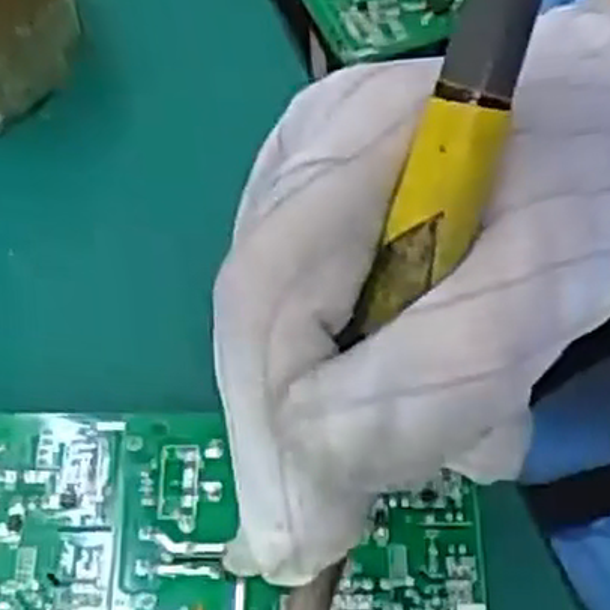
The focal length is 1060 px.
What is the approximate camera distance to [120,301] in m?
0.303

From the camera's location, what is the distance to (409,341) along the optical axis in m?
0.175

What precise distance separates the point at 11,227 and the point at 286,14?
120 millimetres

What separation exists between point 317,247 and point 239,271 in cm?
1.4

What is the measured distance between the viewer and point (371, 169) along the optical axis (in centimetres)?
18.5

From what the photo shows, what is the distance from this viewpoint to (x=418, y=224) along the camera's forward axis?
0.593 feet

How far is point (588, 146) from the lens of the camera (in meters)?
0.196

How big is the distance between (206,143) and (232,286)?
15.8 centimetres

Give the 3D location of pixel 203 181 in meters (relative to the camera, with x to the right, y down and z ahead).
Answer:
(-0.031, -0.038, 0.325)

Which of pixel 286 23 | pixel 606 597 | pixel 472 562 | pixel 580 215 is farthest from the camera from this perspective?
pixel 606 597

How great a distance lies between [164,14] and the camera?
36.2 centimetres

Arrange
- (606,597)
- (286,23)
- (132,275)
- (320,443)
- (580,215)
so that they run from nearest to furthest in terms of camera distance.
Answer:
(320,443) < (580,215) < (132,275) < (286,23) < (606,597)

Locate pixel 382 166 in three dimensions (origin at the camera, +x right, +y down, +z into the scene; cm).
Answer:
(1.4, -2.4, 18.5)

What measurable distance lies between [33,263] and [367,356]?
162 mm

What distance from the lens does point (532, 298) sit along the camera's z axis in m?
0.179

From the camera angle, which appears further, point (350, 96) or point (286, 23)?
point (286, 23)

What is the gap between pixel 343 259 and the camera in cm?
18.3

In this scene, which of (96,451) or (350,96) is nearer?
(350,96)

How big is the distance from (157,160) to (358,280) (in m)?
0.161

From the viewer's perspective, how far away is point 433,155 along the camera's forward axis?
0.178 m

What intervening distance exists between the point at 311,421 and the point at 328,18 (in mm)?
225

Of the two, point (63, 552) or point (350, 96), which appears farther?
point (63, 552)

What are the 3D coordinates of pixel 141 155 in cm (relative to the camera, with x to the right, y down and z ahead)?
(-5.0, -4.6, 33.0)
